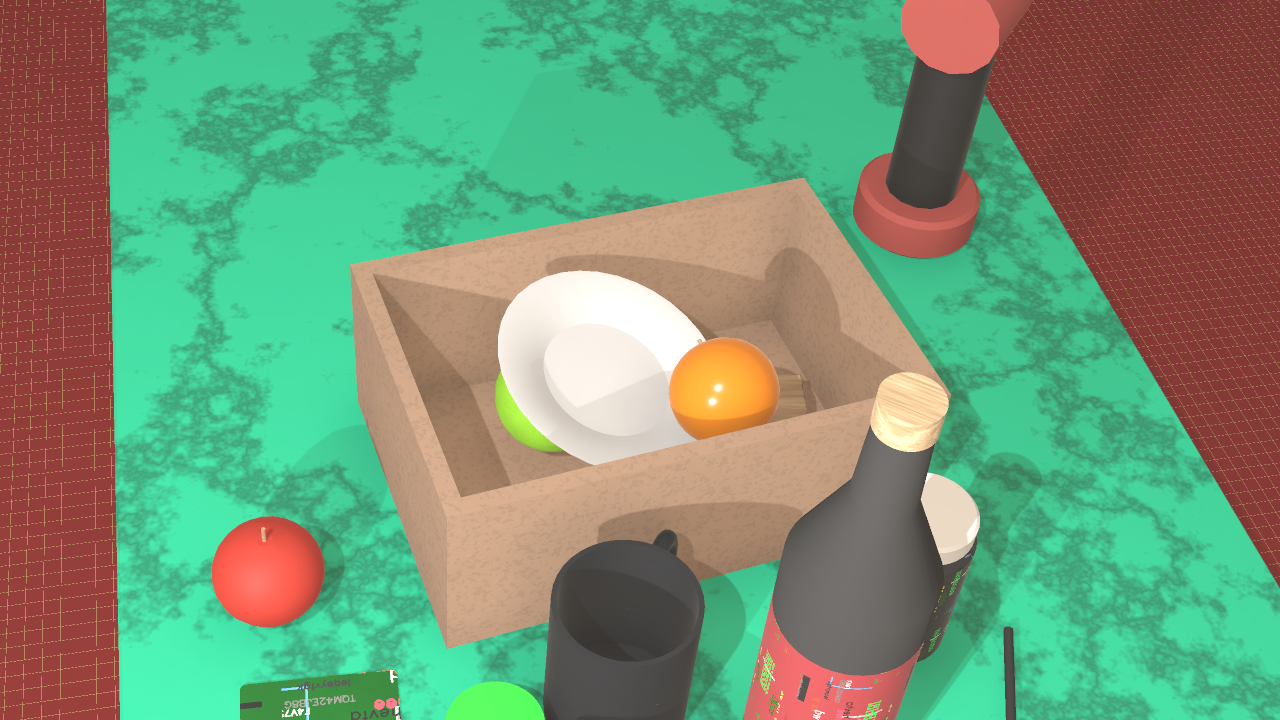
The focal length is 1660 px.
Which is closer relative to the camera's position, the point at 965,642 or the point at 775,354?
the point at 965,642

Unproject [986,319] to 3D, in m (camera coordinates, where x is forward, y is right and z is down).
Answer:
(1.172, 0.245, -0.029)

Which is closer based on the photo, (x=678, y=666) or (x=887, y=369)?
(x=678, y=666)

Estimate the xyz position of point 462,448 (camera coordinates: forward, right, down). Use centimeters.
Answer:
(104.4, -11.2, 5.6)

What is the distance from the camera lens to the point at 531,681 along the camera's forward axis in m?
0.933

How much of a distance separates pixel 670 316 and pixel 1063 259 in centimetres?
35.9

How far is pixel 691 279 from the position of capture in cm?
108.8

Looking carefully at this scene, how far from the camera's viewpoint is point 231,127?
124.9cm

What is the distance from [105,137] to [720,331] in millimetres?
1412

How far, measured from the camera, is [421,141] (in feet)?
4.121

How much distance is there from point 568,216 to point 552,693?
0.429 meters

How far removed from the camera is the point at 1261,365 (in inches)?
84.66

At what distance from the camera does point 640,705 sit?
2.818 ft

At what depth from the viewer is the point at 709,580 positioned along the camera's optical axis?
0.993m

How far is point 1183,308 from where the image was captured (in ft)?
7.265

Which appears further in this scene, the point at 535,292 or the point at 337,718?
the point at 535,292

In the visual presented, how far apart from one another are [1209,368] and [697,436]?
138.1 centimetres
